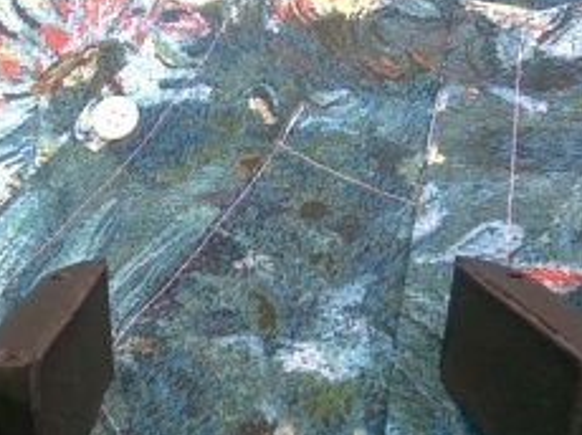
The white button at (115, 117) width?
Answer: 1.3 cm
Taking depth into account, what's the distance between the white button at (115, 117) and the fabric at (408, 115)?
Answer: 8.0 cm
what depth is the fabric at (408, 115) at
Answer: 14.4 cm
